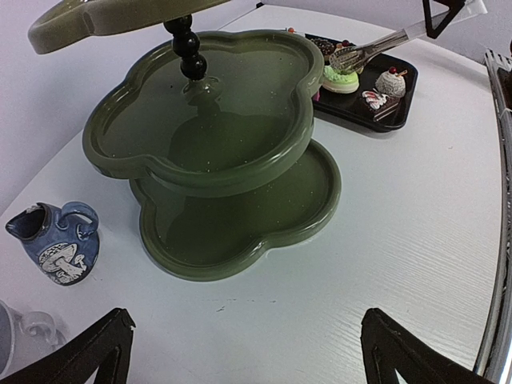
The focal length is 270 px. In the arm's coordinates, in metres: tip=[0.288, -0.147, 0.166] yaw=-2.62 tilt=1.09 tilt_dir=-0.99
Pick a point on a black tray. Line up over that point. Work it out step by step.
Black tray: pixel (338, 104)
Where the gripper would land: (269, 349)
Gap right in the picture: about 0.128 m
Gap up in the picture: about 0.341 m
Picture right, in the arm's axes = (cos(yaw), sin(yaw)) = (cos(-2.62), sin(-2.62)) = (-0.867, -0.498)
Picture up, in the arm's axes = (-sin(yaw), cos(yaw)) = (0.498, -0.867)
Move = gap right * picture right + gap up * picture up = 0.128 * (-0.867, -0.498) + 0.341 * (0.498, -0.867) = (0.059, -0.359) m
New position = tip + move = (0.288, -0.147) + (0.059, -0.359) = (0.347, -0.506) m
Distance to move = sqrt(0.059^2 + (-0.359)^2) = 0.364 m
Lined up already (within 0.02 m)? 0.364 >= 0.02, so no
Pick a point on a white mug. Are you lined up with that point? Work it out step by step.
White mug: pixel (34, 342)
Where the gripper would land: (269, 349)
Gap right in the picture: about -0.220 m
Gap up in the picture: about -0.027 m (measured parallel to the ground, though from here the point appears above the landing spot)
Picture right, in the arm's axes = (cos(yaw), sin(yaw)) = (cos(-2.62), sin(-2.62)) = (-0.867, -0.498)
Picture up, in the arm's axes = (-sin(yaw), cos(yaw)) = (0.498, -0.867)
Move = gap right * picture right + gap up * picture up = -0.220 * (-0.867, -0.498) + (-0.027) * (0.498, -0.867) = (0.177, 0.133) m
New position = tip + move = (0.288, -0.147) + (0.177, 0.133) = (0.465, -0.014) m
Distance to move = sqrt(0.177^2 + 0.133^2) = 0.221 m
Lined up (within 0.02 m)? 0.221 >= 0.02, so no
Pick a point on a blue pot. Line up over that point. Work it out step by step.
Blue pot: pixel (61, 242)
Where the gripper would land: (269, 349)
Gap right in the picture: about -0.222 m
Gap up in the picture: about 0.088 m
Picture right, in the arm's axes = (cos(yaw), sin(yaw)) = (cos(-2.62), sin(-2.62)) = (-0.867, -0.498)
Picture up, in the arm's axes = (-sin(yaw), cos(yaw)) = (0.498, -0.867)
Move = gap right * picture right + gap up * picture up = -0.222 * (-0.867, -0.498) + 0.088 * (0.498, -0.867) = (0.236, 0.034) m
New position = tip + move = (0.288, -0.147) + (0.236, 0.034) = (0.524, -0.113) m
Distance to move = sqrt(0.236^2 + 0.034^2) = 0.238 m
Lined up already (within 0.02 m)? 0.238 >= 0.02, so no
